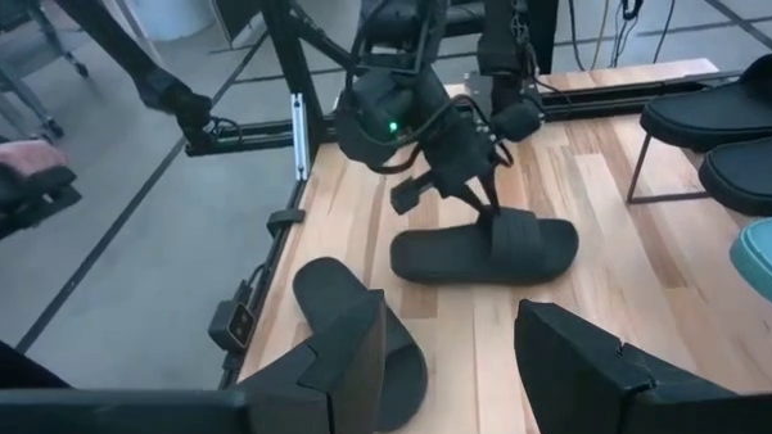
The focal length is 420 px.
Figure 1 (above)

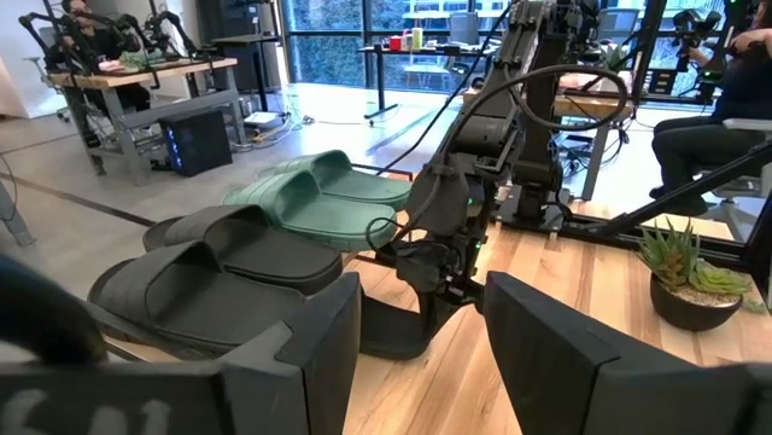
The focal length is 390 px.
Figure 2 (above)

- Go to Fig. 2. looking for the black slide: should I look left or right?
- Left.
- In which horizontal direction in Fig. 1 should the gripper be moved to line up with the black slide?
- Right.
